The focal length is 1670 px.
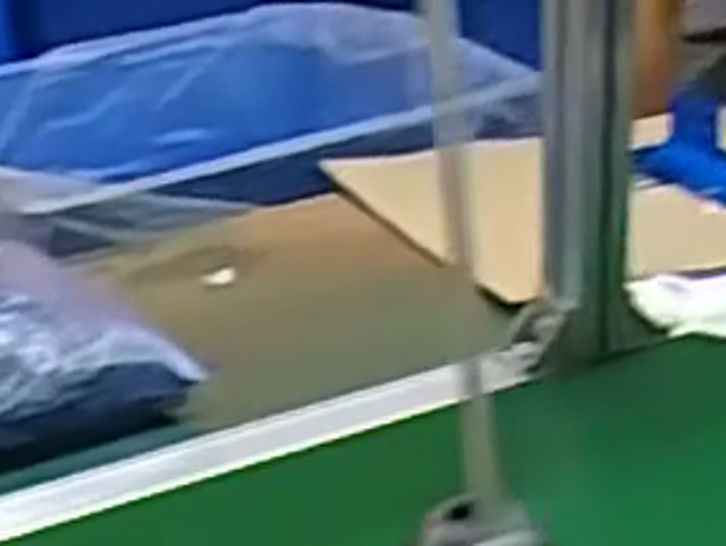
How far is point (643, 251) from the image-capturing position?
1215mm

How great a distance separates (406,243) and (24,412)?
42.8 centimetres

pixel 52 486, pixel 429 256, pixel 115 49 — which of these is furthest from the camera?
pixel 115 49

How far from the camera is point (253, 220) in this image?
132.4 cm

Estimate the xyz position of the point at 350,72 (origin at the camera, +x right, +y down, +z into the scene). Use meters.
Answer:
(-0.014, -0.218, 1.839)

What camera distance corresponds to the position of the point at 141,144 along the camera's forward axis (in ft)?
5.895

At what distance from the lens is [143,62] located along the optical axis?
5.883ft

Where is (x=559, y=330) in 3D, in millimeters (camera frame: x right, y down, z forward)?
(120, 36, 1037)

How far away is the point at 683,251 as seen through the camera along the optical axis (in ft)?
3.978

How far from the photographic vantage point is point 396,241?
129.3cm

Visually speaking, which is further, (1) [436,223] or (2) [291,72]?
(2) [291,72]

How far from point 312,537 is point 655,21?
94.5cm

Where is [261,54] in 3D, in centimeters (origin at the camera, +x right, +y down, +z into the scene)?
(-11.2, -23.9, 184.5)

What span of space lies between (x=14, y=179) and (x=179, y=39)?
18.57 inches

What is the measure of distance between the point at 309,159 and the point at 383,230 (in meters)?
0.177

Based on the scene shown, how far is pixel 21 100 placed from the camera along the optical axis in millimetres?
1724

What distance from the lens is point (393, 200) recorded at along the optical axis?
1356 mm

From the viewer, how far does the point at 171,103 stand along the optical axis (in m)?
1.811

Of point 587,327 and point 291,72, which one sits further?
point 291,72

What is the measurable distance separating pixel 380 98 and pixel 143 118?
25.6cm

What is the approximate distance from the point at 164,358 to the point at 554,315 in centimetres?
24.4

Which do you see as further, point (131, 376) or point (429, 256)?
point (429, 256)

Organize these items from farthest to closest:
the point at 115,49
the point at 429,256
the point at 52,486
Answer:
the point at 115,49 → the point at 429,256 → the point at 52,486
